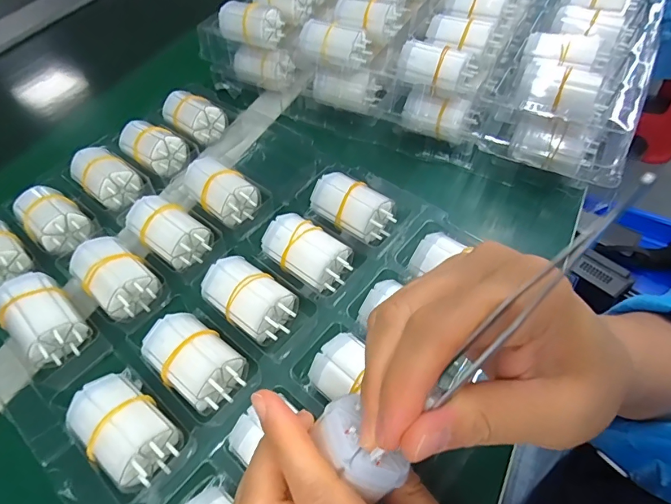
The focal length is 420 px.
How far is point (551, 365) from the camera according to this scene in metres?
0.15

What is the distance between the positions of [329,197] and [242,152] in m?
0.14

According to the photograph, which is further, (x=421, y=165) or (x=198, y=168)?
(x=421, y=165)

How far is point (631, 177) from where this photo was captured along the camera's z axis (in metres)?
1.36

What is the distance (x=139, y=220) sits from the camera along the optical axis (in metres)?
0.32

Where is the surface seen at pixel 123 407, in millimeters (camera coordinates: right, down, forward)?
(-117, 86, 233)

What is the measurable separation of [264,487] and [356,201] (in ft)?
0.67

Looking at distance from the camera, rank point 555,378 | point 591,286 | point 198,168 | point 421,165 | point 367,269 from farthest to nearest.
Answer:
point 591,286 → point 421,165 → point 198,168 → point 367,269 → point 555,378

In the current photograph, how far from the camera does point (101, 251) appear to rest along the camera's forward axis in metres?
0.30

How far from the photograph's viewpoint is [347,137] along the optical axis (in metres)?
0.41

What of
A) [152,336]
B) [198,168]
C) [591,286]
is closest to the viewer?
[152,336]

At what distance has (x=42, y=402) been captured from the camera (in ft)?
0.81

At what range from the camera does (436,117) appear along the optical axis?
37.5 centimetres

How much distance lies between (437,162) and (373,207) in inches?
4.18

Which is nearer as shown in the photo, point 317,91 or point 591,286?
point 317,91

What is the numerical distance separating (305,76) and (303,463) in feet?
1.19

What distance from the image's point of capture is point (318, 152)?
0.36m

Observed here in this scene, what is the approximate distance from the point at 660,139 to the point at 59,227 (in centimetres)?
155.8

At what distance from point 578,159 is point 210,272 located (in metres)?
0.30

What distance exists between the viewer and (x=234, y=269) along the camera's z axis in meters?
0.29

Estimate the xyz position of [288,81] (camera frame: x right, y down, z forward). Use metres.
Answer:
(-0.048, -0.172, 0.427)

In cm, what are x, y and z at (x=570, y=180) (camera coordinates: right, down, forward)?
(18.5, -5.6, 33.4)
